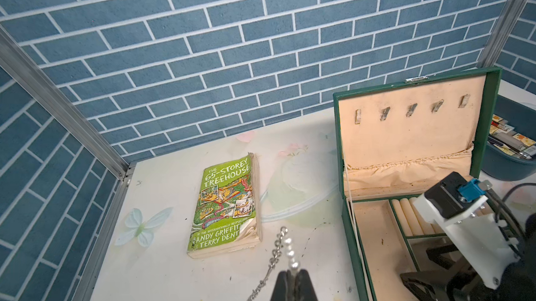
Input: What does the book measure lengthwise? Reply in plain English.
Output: At full length, the book measures close to 7.6 inches.
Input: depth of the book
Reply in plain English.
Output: The book sits 16.4 inches from the camera.
